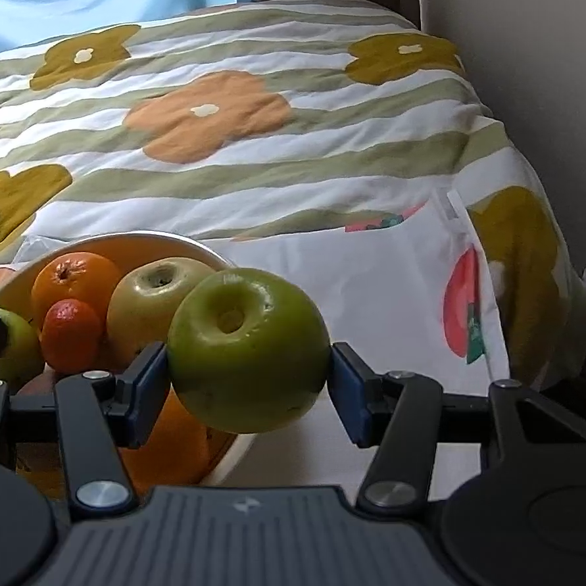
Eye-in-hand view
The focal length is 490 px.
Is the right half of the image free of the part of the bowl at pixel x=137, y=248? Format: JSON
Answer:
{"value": "yes"}
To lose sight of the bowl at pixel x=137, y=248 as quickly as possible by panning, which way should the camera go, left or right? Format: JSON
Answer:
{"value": "right"}
